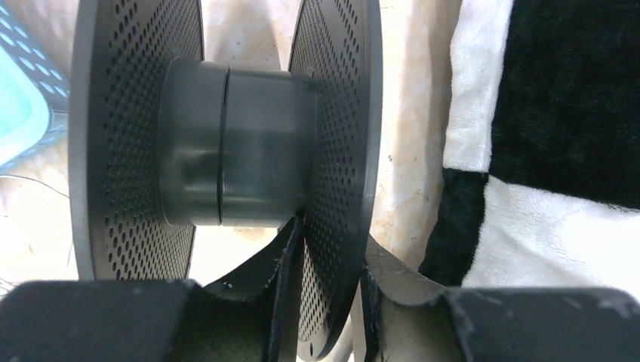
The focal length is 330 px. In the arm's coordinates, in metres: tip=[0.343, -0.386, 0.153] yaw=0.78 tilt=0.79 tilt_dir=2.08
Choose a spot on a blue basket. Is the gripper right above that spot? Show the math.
Blue basket: at (34, 83)
Going straight down, the gripper lands at: (284, 187)
Error right in the image ≈ -0.135 m
Error up in the image ≈ 0.066 m
Image right, in the arm's axes = (cos(yaw), sin(yaw)) = (cos(0.78), sin(0.78)) = (0.711, 0.703)
Image up, in the arm's axes = (-sin(yaw), cos(yaw)) = (-0.703, 0.711)
Move = error right × image right + error up × image up = -0.135 × (0.711, 0.703) + 0.066 × (-0.703, 0.711) = (-0.142, -0.048) m
Goal = tip + move = (0.343, -0.386) + (-0.142, -0.048) = (0.201, -0.434) m
Length of the move = √((-0.142)² + (-0.048)²) = 0.150 m
Lined up (within 0.02 m)? 0.150 ≥ 0.02, so no
